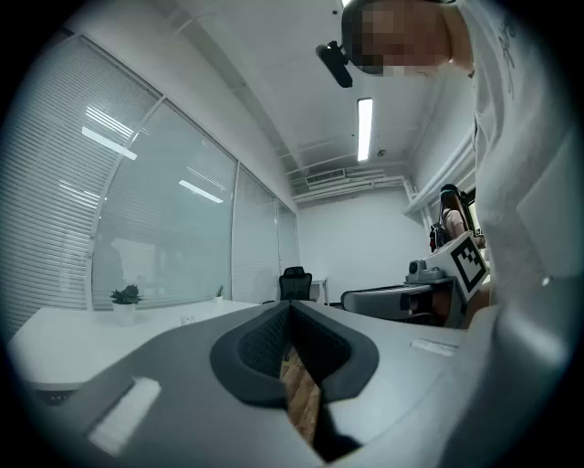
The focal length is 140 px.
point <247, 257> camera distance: 1.42 m
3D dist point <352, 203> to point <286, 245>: 1.92 m
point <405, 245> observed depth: 2.47 m
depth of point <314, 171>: 3.11 m
